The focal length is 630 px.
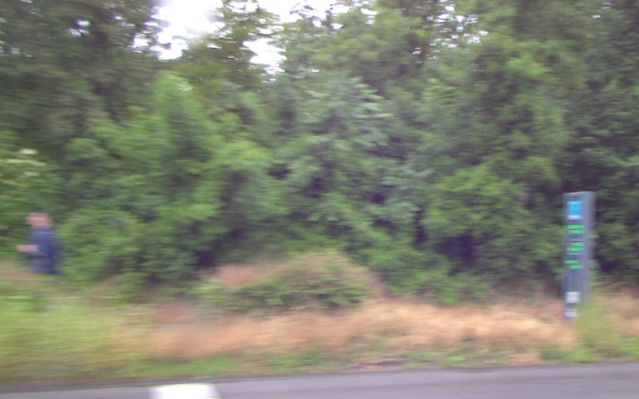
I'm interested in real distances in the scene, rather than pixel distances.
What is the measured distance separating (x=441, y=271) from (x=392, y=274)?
1.14 m

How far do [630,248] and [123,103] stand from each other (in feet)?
51.7

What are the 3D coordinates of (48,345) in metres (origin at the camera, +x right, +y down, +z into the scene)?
(-2.78, 1.45, 6.74)

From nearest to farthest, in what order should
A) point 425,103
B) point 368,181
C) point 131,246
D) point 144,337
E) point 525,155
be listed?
point 144,337 → point 131,246 → point 525,155 → point 425,103 → point 368,181

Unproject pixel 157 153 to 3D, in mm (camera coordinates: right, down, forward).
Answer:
(-3206, -864, 13103)

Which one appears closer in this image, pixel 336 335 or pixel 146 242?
pixel 336 335

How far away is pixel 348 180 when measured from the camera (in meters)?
15.9

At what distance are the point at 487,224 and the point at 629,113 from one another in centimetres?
645

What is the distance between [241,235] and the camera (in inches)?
549

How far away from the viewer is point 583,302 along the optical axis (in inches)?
349

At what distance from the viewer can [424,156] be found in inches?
631

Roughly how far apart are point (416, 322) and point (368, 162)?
7533 mm

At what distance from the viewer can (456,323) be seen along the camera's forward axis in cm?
828

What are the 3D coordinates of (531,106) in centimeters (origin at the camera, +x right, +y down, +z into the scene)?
(491, -208, 1440)

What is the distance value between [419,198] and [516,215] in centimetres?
237

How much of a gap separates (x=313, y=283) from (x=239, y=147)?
179 inches

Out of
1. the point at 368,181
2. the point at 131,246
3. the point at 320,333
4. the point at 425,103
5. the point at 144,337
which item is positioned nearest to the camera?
the point at 144,337

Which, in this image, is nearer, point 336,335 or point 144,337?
point 144,337

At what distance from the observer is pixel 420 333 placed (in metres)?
8.25

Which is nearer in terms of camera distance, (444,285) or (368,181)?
(444,285)

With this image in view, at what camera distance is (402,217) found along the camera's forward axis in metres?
14.8

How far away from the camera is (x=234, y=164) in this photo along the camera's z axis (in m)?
12.8

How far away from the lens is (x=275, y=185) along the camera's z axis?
14.2 m
